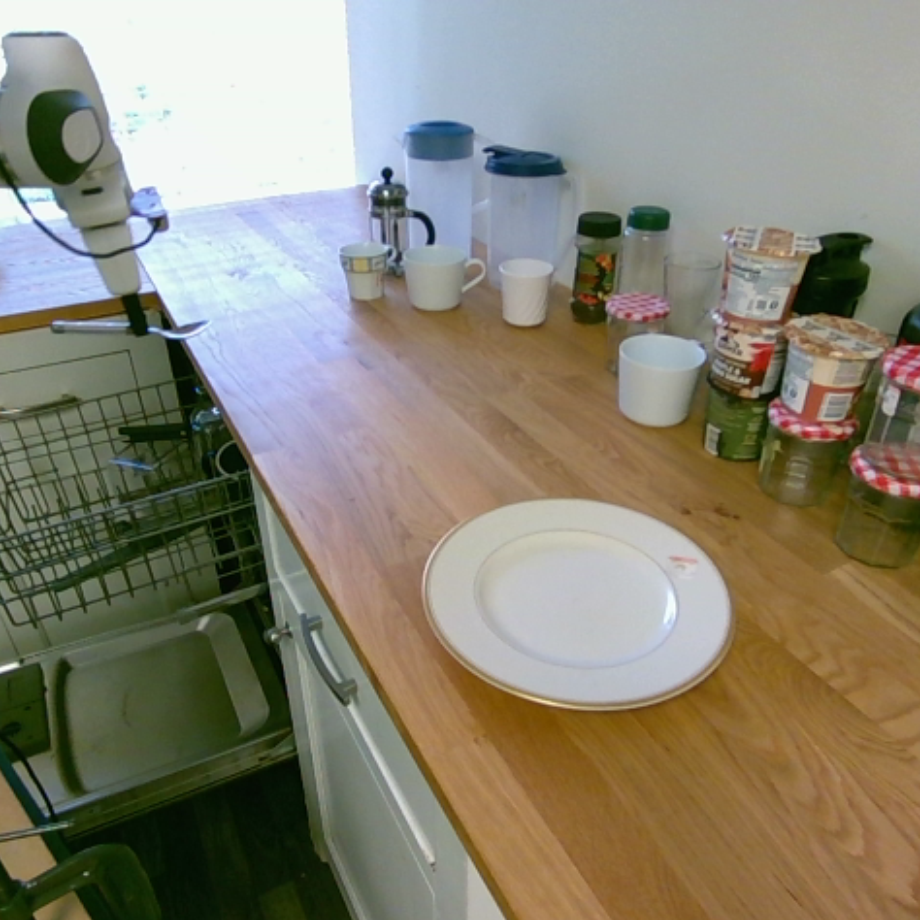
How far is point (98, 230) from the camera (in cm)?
82.5
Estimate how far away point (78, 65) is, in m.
0.776
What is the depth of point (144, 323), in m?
0.982
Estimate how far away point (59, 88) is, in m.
0.745
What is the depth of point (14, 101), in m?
0.705
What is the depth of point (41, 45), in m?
0.742
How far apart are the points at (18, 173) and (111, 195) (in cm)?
10.7
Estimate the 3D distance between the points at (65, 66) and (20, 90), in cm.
6.9
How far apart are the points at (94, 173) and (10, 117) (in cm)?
12.6
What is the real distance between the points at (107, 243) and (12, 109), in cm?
15.6
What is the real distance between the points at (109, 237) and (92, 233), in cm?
1.8
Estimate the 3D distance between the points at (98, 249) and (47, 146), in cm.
12.7
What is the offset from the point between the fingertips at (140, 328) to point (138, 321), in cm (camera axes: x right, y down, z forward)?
0.6, -0.7, -1.9
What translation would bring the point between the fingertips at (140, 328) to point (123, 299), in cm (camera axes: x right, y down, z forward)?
-0.1, -2.8, -5.0
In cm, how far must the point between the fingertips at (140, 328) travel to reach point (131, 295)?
6.0
